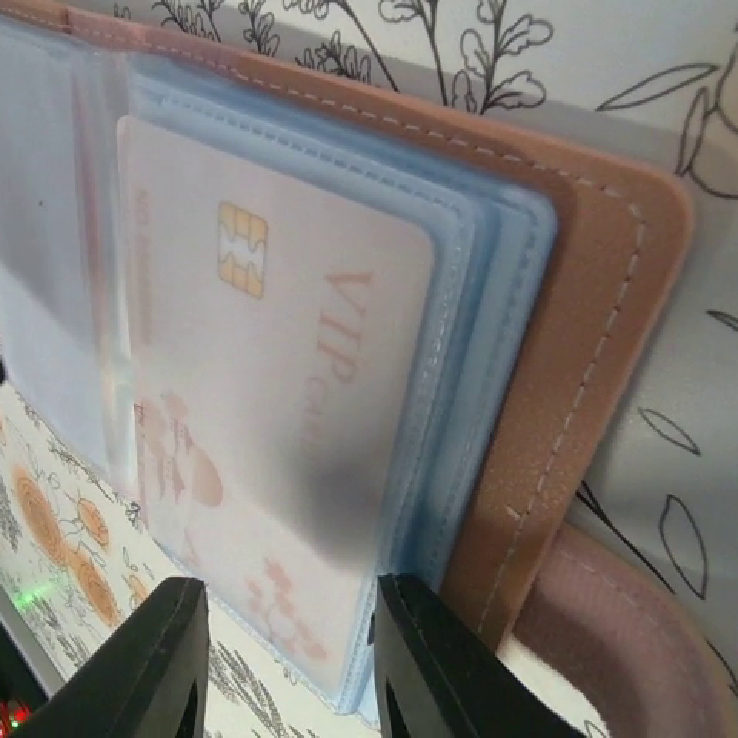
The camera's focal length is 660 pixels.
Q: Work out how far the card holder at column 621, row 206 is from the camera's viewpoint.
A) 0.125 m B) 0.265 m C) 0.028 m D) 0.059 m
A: D
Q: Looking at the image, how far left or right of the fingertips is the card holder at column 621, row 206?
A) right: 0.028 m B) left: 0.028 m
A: A
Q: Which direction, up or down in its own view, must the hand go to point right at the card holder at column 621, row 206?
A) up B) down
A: A
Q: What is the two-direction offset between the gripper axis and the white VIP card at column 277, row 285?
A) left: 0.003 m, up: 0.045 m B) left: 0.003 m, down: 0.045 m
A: A
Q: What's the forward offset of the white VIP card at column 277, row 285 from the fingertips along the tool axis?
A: 0.010 m.
